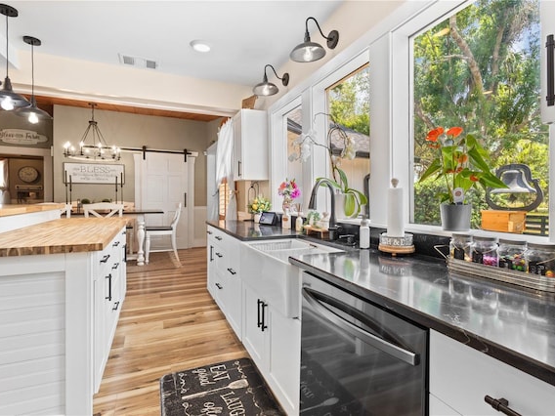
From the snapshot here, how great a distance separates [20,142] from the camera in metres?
6.11

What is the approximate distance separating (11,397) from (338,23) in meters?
3.04

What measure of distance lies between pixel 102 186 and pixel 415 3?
653 centimetres

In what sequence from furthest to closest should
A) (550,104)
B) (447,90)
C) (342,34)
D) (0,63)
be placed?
(0,63), (342,34), (447,90), (550,104)

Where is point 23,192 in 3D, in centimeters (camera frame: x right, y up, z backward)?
(-763, 45, -874)

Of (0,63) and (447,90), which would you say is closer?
(447,90)

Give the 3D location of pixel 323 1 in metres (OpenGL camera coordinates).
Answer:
(0.35, 1.56, -2.23)

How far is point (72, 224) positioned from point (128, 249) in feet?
11.7

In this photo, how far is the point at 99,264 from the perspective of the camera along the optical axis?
5.43 ft

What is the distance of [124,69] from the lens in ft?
11.2

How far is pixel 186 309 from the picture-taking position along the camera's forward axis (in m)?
3.06

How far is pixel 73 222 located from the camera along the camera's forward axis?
9.07ft

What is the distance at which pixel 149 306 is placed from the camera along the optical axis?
124 inches

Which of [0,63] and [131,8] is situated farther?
[0,63]

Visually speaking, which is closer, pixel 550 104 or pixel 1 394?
pixel 550 104

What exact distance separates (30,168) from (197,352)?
9.36 m

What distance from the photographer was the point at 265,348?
1735mm

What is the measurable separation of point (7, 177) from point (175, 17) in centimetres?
999

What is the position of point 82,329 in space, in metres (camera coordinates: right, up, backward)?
(-0.96, -0.60, -1.43)

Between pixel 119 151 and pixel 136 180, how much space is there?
2.78 feet

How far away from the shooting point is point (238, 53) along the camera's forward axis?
10.2 ft

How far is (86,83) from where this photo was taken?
10.7 feet

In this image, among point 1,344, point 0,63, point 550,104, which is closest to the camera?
point 550,104
